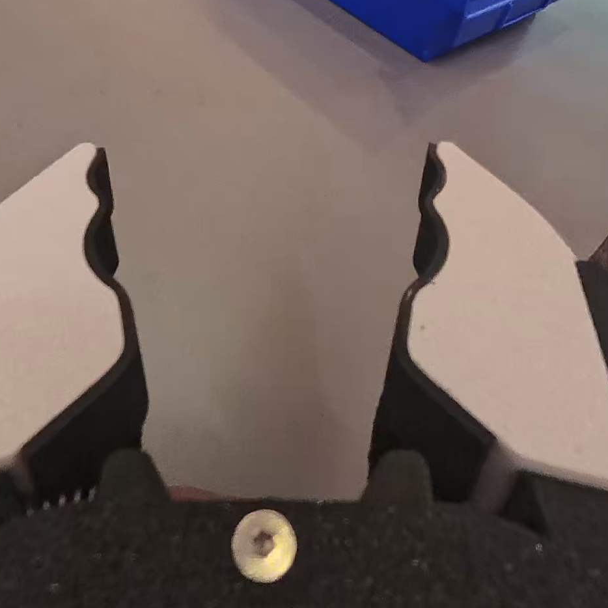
| farther from camera (the grey table at column 53, row 97 vs the spot at pixel column 497, row 219) | The grey table at column 53, row 97 |
| 3D dist the grey table at column 53, row 97 to the spot at pixel column 126, row 299 | 27.2 cm |
| viewer distance to the spot at pixel column 126, row 299 | 8.1 cm |
| spatial distance the spot at pixel column 220, row 76 to the spot at pixel column 437, row 179 | 26.8 cm |
| the spot at pixel column 437, row 179 range from camera | 10.9 cm |
| distance camera to the spot at pixel column 539, row 379 | 7.5 cm |
| camera range gap the spot at pixel column 220, row 76 over the spot at pixel column 18, row 111 | 5.1 cm |
